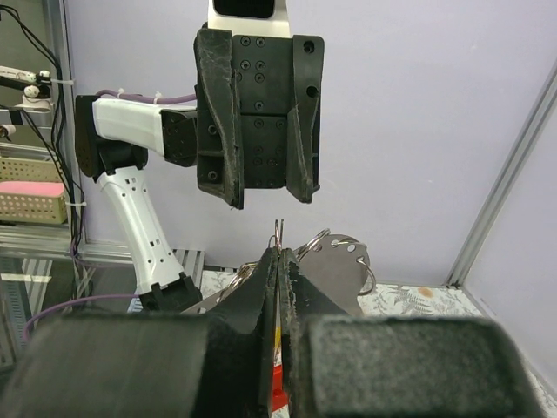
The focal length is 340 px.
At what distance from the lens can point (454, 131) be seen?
2.614 ft

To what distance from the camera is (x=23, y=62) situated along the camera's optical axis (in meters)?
1.850

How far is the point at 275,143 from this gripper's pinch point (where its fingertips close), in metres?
0.109

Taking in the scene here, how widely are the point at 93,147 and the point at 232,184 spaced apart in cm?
41.8

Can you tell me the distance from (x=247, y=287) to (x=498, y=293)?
966 mm

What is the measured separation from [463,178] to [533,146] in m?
0.164

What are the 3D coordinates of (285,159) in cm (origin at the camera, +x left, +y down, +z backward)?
(-0.2, -3.7, -24.0)

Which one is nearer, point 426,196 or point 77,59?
point 77,59

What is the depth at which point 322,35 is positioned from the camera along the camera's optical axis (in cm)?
67.3

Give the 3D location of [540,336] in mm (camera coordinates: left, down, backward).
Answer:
(-568, 272, -740)

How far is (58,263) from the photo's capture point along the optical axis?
0.778 metres

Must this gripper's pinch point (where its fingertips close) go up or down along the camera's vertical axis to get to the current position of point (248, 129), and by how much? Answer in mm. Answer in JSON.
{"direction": "up", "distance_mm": 75}

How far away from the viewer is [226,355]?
0.036 metres

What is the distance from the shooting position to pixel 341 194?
843mm

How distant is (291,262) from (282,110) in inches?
5.35

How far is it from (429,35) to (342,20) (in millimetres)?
187

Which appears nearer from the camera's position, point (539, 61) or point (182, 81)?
point (182, 81)

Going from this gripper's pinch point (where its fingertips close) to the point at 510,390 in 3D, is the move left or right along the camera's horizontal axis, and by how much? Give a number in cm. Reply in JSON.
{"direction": "right", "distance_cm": 2.1}

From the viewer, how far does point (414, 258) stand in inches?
37.85

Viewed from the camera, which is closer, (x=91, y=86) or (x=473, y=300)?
(x=91, y=86)

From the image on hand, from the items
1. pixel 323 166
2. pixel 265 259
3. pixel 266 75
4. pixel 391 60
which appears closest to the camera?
pixel 265 259

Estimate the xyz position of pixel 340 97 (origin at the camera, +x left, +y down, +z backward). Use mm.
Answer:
(-127, -249, -732)

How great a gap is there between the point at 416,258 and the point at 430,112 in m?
0.407

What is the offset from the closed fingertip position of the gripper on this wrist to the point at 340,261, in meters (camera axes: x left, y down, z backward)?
(-0.027, 0.003, -0.004)

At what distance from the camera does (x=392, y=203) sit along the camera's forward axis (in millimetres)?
870

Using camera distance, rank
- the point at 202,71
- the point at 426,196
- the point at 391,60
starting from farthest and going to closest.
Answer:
the point at 426,196 → the point at 391,60 → the point at 202,71

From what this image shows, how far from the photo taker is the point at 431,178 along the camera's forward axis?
849mm
